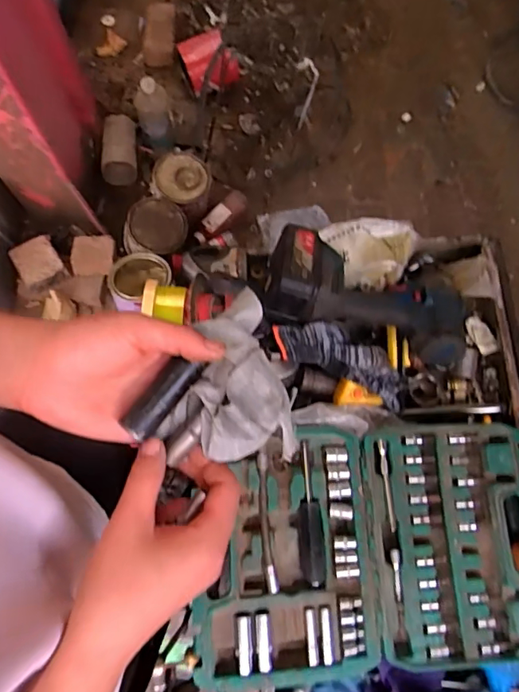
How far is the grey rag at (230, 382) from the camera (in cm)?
34.0
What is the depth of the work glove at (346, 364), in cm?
61.3
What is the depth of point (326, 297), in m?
0.58
